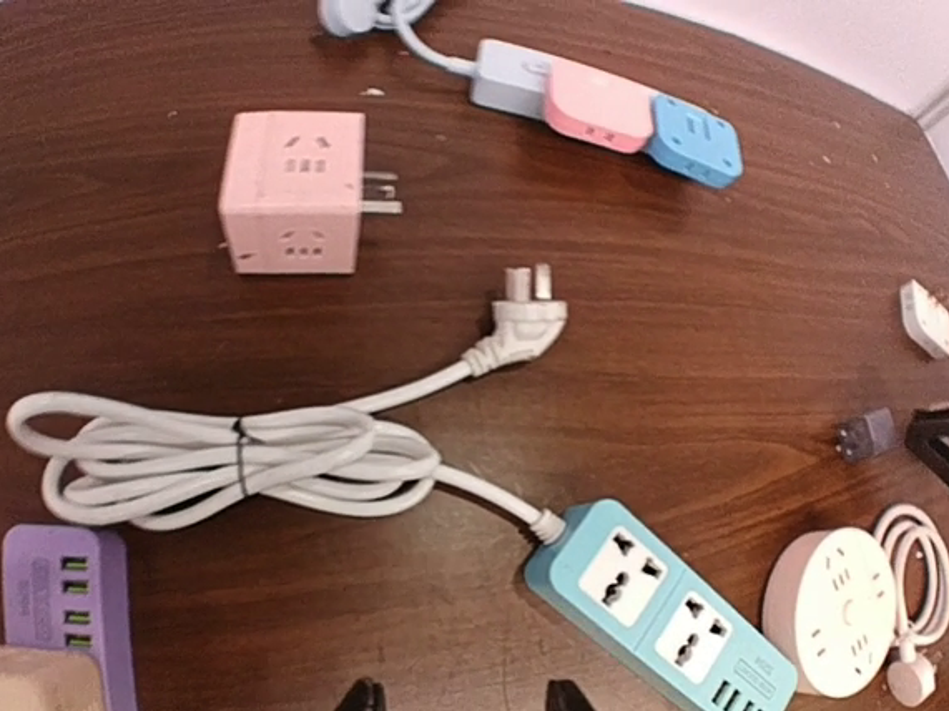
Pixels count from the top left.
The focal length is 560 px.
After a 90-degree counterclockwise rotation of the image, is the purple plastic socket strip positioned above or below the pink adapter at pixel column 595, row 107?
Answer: Below
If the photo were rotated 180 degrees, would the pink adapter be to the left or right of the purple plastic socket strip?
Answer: Left
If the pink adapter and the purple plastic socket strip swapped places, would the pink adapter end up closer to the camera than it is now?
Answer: Yes
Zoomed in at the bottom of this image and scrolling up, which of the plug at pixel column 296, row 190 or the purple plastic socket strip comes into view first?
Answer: The purple plastic socket strip
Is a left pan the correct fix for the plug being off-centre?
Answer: Yes
